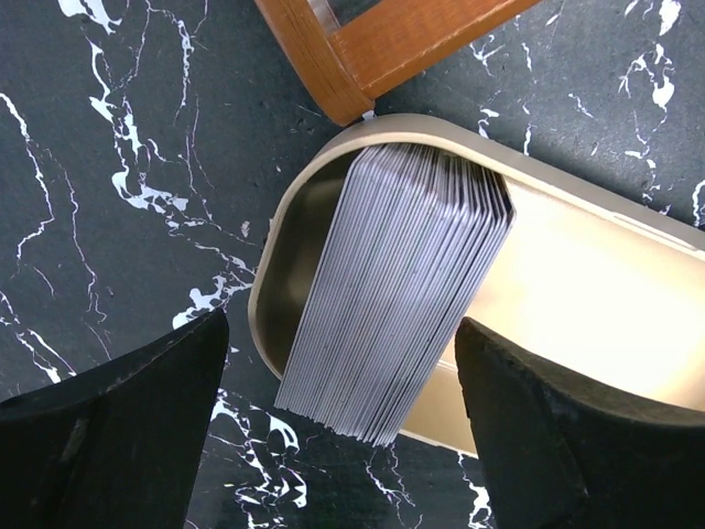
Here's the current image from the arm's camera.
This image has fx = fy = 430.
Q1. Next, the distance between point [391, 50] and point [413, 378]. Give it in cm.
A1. 9.0

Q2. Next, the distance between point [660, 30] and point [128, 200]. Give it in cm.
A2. 19.2

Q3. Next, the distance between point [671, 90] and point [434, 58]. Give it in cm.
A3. 7.9

